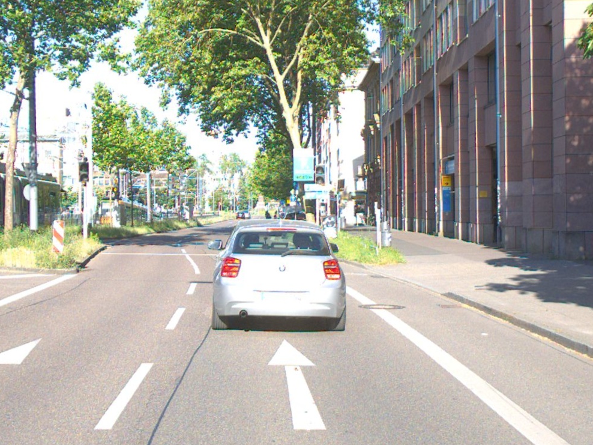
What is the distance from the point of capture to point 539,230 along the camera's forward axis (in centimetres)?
3010

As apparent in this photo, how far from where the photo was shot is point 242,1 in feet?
165

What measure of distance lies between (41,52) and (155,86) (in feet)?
48.7

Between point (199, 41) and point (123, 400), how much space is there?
139ft

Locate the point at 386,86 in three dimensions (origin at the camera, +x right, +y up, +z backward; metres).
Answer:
(7.06, 10.08, -75.44)

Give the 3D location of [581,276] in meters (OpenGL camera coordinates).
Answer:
(6.20, -1.11, -21.02)

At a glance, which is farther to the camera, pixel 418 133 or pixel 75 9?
pixel 418 133

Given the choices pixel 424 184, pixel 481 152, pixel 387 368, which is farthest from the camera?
pixel 424 184

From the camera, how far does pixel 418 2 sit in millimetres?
58050

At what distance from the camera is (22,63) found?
102ft

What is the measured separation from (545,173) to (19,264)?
15942 mm

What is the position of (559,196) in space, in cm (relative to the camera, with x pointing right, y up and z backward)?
(740, 70, -2718)

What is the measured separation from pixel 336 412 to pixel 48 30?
28948 millimetres

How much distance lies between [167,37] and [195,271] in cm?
2452

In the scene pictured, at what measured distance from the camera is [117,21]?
3028cm

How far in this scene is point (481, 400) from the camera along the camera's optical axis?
818 centimetres

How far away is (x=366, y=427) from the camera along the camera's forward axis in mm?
6988

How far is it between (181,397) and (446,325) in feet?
21.2

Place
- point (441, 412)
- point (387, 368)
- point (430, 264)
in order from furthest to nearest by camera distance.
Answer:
point (430, 264) → point (387, 368) → point (441, 412)

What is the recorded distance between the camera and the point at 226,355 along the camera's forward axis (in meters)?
10.5

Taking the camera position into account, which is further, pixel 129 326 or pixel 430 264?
pixel 430 264

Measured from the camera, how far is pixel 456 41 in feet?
143

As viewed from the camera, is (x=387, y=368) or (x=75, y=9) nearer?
(x=387, y=368)
